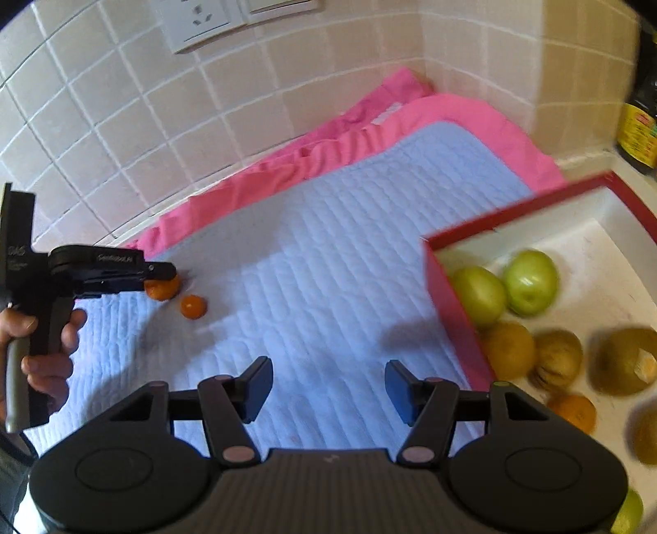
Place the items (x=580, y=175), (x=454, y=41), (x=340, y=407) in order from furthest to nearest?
1. (x=580, y=175)
2. (x=454, y=41)
3. (x=340, y=407)

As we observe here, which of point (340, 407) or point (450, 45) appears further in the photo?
point (450, 45)

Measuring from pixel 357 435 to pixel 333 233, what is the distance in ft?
0.632

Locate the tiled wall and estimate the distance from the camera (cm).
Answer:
(122, 136), 27.6 cm

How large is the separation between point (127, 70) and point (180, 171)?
16.4 centimetres

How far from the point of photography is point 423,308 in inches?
9.65

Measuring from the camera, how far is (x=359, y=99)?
36.0 centimetres

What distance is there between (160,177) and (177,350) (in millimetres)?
236

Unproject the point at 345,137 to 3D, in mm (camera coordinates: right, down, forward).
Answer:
(18, -194, 350)

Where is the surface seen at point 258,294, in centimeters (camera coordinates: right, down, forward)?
(-6.8, 0.2, 28.5)

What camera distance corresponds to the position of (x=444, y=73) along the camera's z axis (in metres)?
0.317

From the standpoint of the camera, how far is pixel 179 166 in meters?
0.344

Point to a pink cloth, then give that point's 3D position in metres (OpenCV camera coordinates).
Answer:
(451, 119), at (0.142, -0.203, 0.300)

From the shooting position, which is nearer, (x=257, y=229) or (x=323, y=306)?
(x=323, y=306)

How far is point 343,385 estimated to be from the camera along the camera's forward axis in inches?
8.85

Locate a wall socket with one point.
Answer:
(197, 20)

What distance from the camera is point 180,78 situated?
25.6cm

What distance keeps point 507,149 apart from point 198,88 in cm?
35.0

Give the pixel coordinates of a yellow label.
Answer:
[638,131]

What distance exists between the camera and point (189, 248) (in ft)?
1.114

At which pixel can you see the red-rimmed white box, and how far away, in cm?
[451, 296], 18.3 cm

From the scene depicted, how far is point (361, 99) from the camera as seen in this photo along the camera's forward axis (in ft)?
1.179
